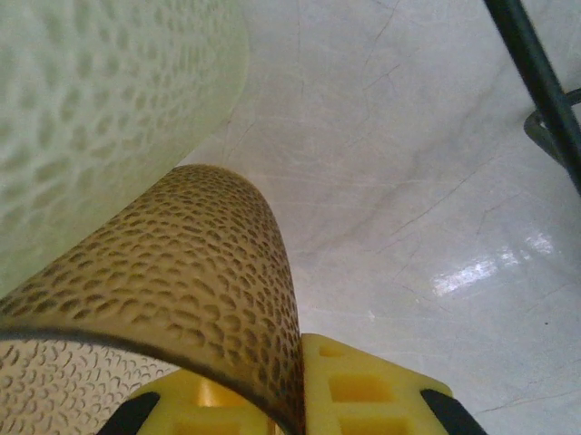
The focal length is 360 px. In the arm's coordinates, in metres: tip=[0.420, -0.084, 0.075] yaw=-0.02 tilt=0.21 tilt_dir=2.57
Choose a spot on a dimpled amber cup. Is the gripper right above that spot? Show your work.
Dimpled amber cup: pixel (182, 272)
Where the gripper would land: (311, 260)
Offset right in the image ≈ -0.016 m
Offset up in the image ≈ 0.034 m (measured in the arm's xy plane; from this camera angle, the point appears below the landing spot)
Image right, in the arm's axes = (cos(yaw), sin(yaw)) = (cos(-0.02), sin(-0.02)) = (1.000, -0.020)
Image up, in the arm's axes = (-sin(yaw), cos(yaw)) = (0.020, 1.000)
Move = offset right × image right + offset up × image up = -0.016 × (1.000, -0.020) + 0.034 × (0.020, 1.000) = (-0.015, 0.034) m
Goal = tip + move = (0.420, -0.084) + (-0.015, 0.034) = (0.405, -0.050) m
Distance to move = √((-0.015)² + 0.034²) = 0.037 m
Lined up (within 0.02 m)? 0.037 ≥ 0.02, so no
